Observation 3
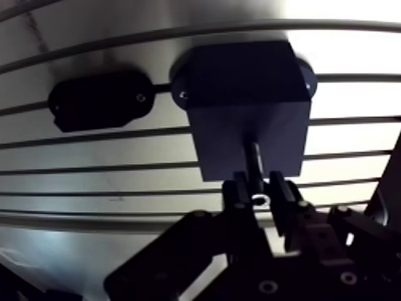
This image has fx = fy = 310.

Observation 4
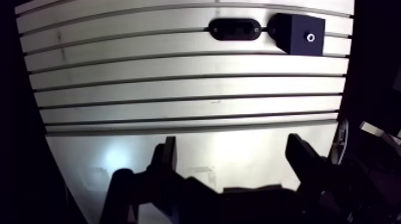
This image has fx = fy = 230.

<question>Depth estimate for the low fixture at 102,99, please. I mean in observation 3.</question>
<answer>9.8 inches</answer>
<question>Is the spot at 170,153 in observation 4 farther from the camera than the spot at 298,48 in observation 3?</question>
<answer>No</answer>
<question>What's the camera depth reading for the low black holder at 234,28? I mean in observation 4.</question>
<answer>16.3 inches</answer>
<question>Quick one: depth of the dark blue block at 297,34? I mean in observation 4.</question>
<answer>14.4 inches</answer>
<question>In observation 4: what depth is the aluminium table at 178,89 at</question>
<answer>19.4 inches</answer>
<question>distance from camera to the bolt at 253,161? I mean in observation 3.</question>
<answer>7.3 inches</answer>
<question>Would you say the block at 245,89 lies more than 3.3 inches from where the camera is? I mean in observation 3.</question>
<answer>Yes</answer>
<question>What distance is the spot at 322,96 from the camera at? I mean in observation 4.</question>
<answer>19.8 inches</answer>
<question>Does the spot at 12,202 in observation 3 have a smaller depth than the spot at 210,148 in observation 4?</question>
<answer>Yes</answer>
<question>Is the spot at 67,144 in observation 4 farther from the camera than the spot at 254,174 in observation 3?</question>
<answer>Yes</answer>
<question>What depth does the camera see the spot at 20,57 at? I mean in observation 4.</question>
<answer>17.4 inches</answer>
